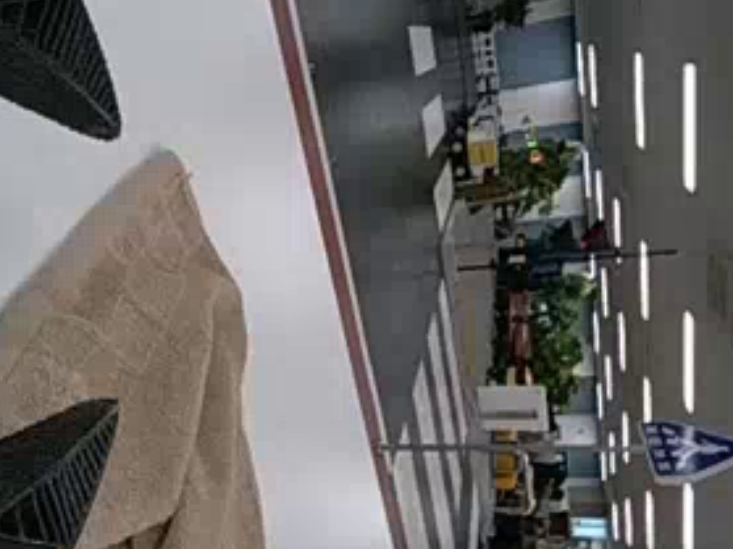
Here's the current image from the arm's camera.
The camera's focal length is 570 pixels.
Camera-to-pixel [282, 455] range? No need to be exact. Approximately 19 inches.
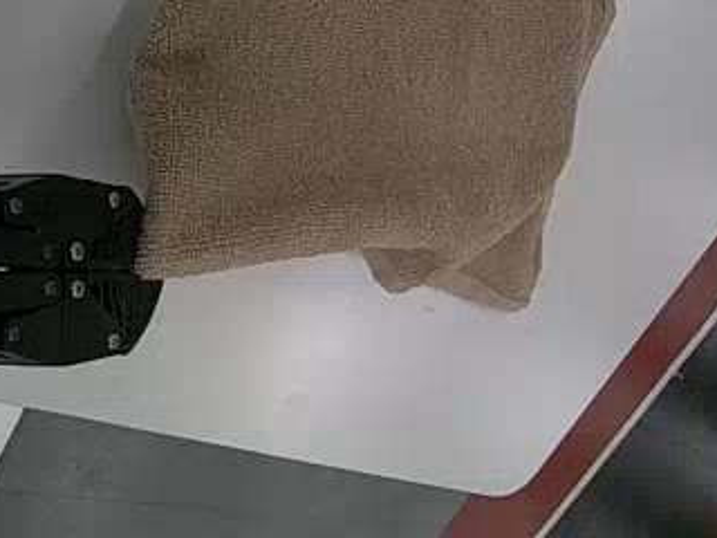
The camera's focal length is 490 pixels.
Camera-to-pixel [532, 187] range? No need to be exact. Approximately 11 inches.
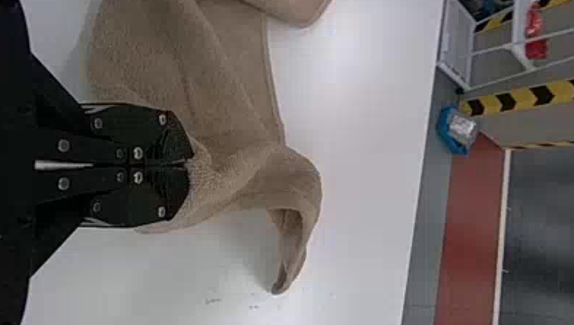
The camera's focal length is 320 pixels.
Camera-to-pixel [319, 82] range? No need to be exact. Approximately 16 inches.
